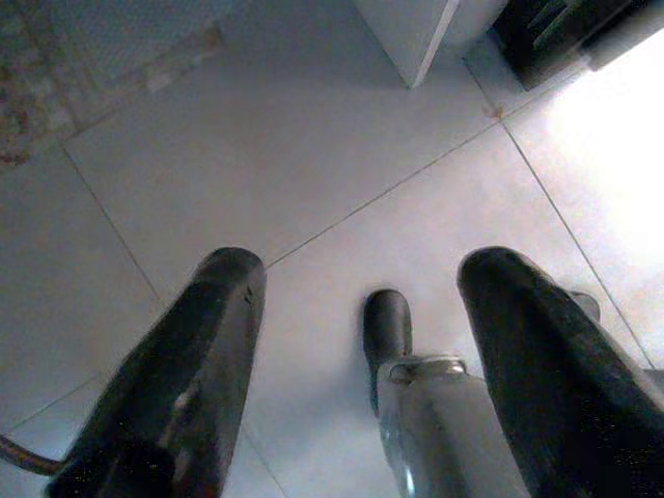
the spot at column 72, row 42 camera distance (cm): 63.8
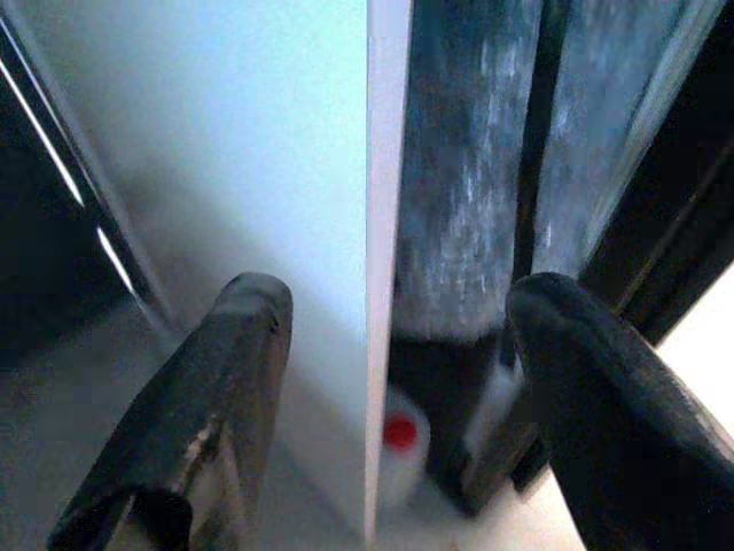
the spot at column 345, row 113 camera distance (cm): 18.0
